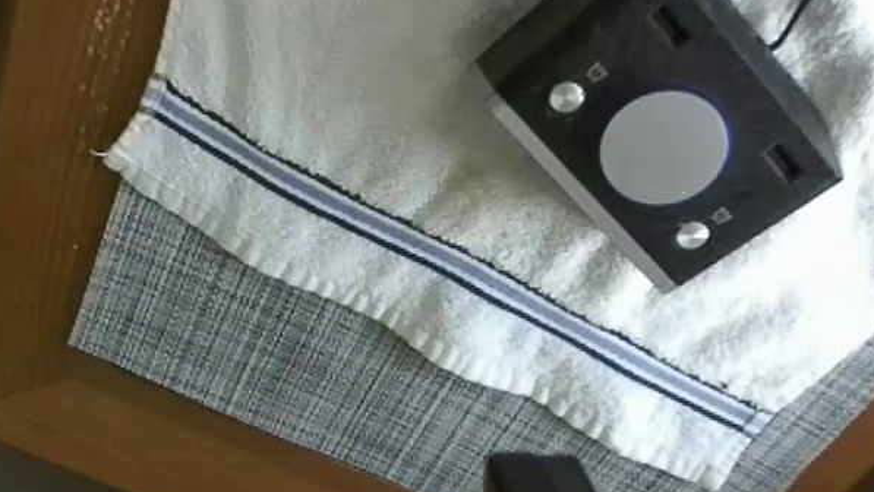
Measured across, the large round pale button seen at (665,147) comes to 0.040 meters.
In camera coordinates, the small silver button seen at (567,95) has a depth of 0.338 meters.
